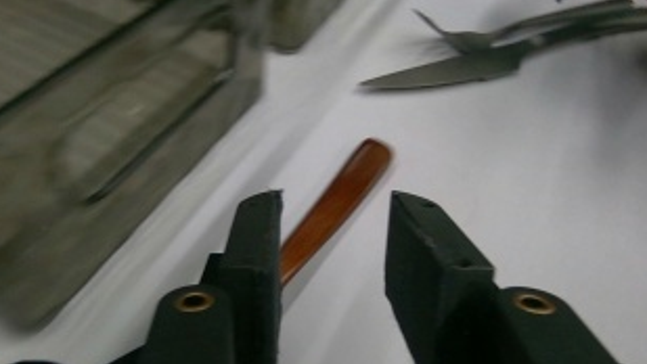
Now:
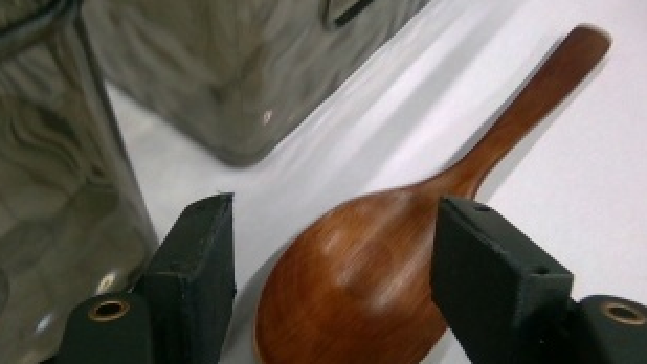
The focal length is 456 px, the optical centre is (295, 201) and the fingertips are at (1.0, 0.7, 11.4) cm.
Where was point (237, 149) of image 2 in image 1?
[25, 317]
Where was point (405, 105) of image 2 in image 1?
[201, 241]
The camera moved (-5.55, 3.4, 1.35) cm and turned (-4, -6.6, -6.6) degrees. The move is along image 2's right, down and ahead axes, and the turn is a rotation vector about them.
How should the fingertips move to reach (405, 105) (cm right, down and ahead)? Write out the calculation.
Same point in image 1: (201, 241)
Lens distortion: small
Corrected for the turn = (201, 241) rotated by (4, 6.6, 6.6) degrees = (253, 201)
Shift in x = 253 - 405 = -152 px
Pixels from centre = 253 - 295 = -42 px
Depth = (focal length * move right - pixels from centre * move ahead) / shift = (456 * (-5.55) - (-42) * 1.35) / (-152) = (-2530.8 - (-56.7)) / (-152) = -2474.1 / (-152) = 16.3 cm
Right of the camera = (x - centre x) * depth / focal length = (405 - 295) * 16.3 / 456 = 3.9 cm
Down from the camera = (y - centre y) * depth / focal length = (105 - 201) * 16.3 / 456 = -3.4 cm
Offset = (right, down, depth) - fingertips = (3.9, -3.4, 16.3) - (1.0, 0.7, 11.4) = (2.9, -4.1, 4.9) cm
Would the fingertips close on that exact spot? no
